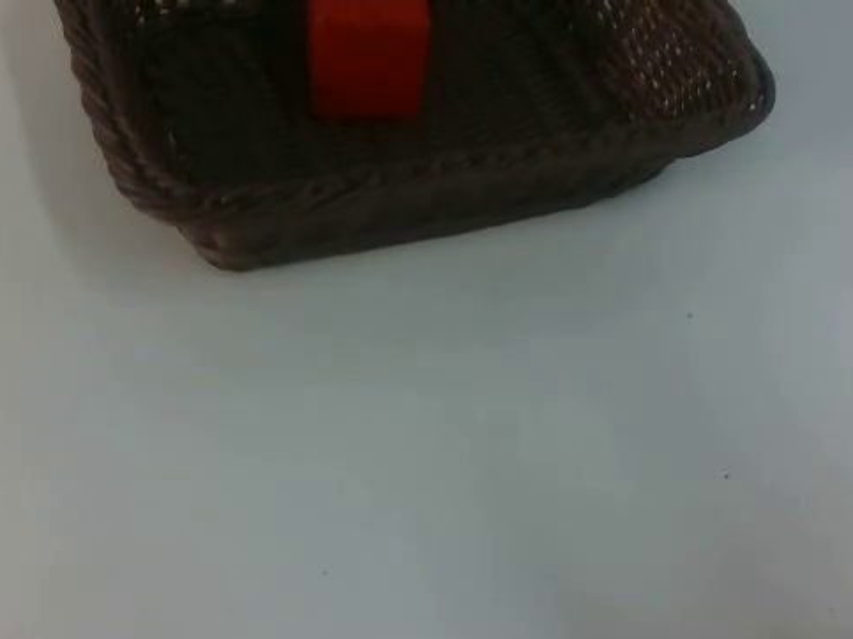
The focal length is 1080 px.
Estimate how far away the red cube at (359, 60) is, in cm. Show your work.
Actual span ≈ 5.1 cm
Edge pixels: (309, 60), (426, 60)
Span in pixels = 426 - 309 = 117 px
Distance = focal length × actual span / span in pixels = 1080 × 5.1 / 117 = 47.1 cm
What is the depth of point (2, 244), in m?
0.472
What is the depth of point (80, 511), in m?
0.416
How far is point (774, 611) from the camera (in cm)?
43.5
